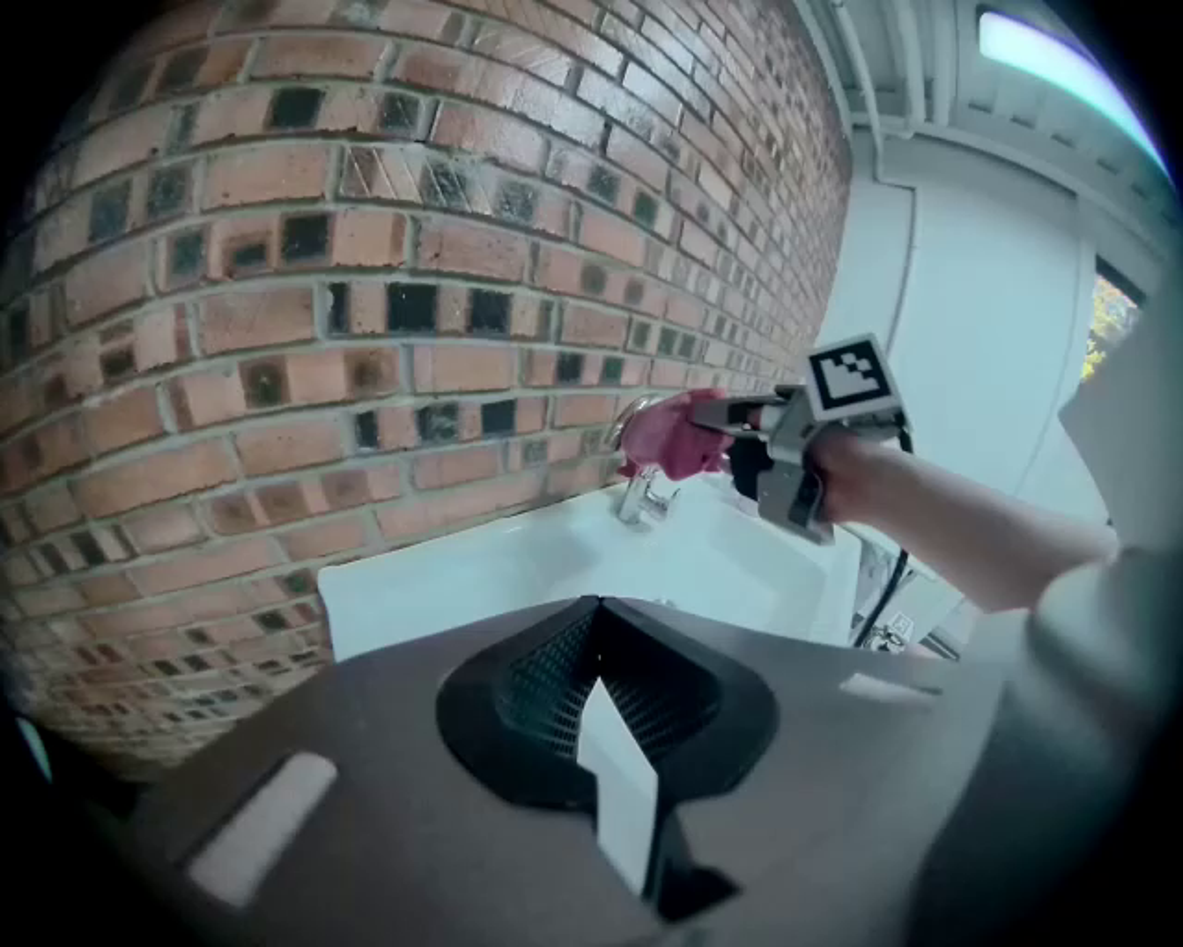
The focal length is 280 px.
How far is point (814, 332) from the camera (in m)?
1.069
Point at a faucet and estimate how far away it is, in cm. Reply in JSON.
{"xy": [638, 502], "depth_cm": 48.7}
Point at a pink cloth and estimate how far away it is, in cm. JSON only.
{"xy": [658, 435], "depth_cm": 30.2}
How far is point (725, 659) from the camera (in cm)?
6.1
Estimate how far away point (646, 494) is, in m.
0.482
